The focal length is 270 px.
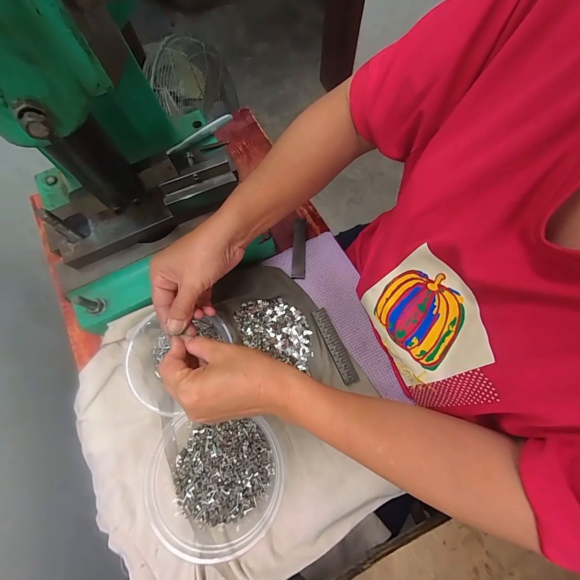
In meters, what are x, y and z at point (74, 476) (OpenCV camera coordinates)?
(-0.366, 0.315, 0.462)

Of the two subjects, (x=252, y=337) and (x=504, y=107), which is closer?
(x=504, y=107)

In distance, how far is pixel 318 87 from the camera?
5.487ft

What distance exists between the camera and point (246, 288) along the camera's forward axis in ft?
1.18

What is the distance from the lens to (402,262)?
0.868 ft

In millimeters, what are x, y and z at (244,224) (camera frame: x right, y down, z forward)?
(-46, -66, 275)

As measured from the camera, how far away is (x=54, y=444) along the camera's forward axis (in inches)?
18.51

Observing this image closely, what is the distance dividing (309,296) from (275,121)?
1.49m

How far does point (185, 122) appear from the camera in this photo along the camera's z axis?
0.41 meters

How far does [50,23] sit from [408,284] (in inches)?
12.82

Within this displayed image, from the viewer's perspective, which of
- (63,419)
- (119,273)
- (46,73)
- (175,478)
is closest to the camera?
(46,73)

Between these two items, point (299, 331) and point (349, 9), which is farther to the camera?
point (349, 9)

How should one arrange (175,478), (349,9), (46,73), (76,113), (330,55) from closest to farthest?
1. (46,73)
2. (76,113)
3. (175,478)
4. (349,9)
5. (330,55)

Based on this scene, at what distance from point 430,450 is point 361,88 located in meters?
0.32

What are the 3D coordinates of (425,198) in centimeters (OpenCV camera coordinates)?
(11.3, -7.6, 22.7)

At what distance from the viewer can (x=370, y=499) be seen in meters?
0.31

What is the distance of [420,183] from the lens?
9.16 inches

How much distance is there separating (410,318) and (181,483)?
11.70 inches

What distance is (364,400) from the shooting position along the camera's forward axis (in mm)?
232

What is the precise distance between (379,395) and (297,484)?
137 mm

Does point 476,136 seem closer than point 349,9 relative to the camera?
Yes

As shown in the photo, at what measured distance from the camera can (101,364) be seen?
35.0cm

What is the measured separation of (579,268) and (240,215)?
247mm
